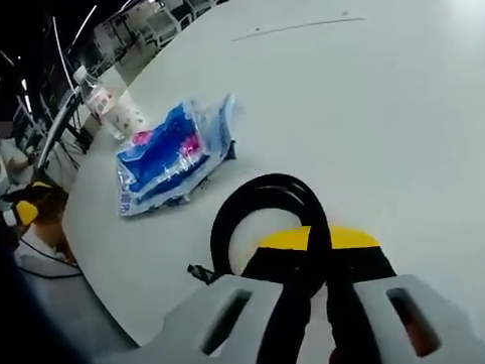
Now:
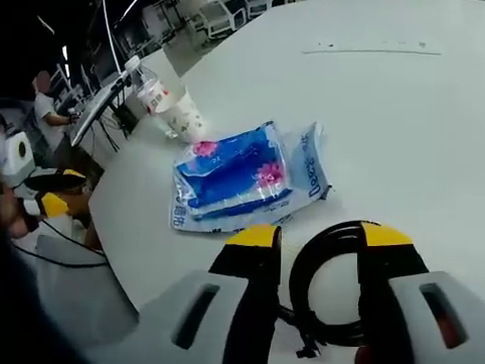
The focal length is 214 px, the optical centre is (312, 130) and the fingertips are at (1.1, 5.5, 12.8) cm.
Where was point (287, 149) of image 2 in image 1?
[207, 121]
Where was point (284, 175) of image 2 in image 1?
[201, 143]
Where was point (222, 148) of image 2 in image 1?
[155, 133]
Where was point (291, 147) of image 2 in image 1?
[210, 118]
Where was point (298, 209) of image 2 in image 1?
[212, 170]
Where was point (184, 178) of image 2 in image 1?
[124, 165]
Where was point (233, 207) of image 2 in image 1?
[163, 182]
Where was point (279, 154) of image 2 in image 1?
[194, 124]
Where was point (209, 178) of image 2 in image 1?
[144, 161]
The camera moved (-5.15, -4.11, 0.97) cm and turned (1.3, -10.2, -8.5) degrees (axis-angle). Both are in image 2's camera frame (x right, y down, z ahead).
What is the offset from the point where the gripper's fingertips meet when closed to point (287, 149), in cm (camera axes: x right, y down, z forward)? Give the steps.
Same point in image 1: (207, 121)
Lens distortion: too large to triangulate
Depth ~ 24.4 cm
Right of the camera = (x - centre x) * depth / focal length = (287 - 312) * 24.4 / 214 = -2.9 cm
Down from the camera = (y - centre y) * depth / focal length = (149 - 130) * 24.4 / 214 = 2.2 cm
Offset = (right, down, depth) - fingertips = (-2.9, 2.2, 24.4) - (1.1, 5.5, 12.8) = (-4.0, -3.3, 11.6) cm
Would closing now pinch that exact spot? no
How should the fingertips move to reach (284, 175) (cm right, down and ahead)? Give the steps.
Same point in image 1: (201, 143)
Lens distortion: too large to triangulate
Depth ~ 20.9 cm
Right of the camera ~ -2.9 cm
Down from the camera ~ 4.5 cm
Offset = (right, down, depth) - fingertips = (-2.9, 4.5, 20.9) - (1.1, 5.5, 12.8) = (-4.0, -1.0, 8.1) cm
Would closing now pinch that exact spot? no
